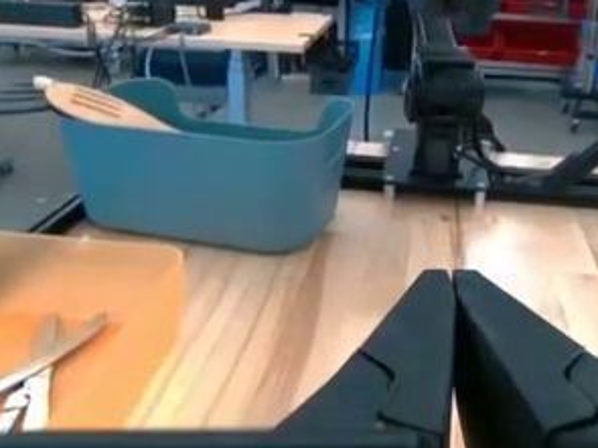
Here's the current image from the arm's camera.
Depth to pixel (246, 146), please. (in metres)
Approximately 0.585m.

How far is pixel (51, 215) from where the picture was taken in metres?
Approximately 0.693m.

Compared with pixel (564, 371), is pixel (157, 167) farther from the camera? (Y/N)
Y.

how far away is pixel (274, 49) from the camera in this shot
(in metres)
Approximately 2.157m.

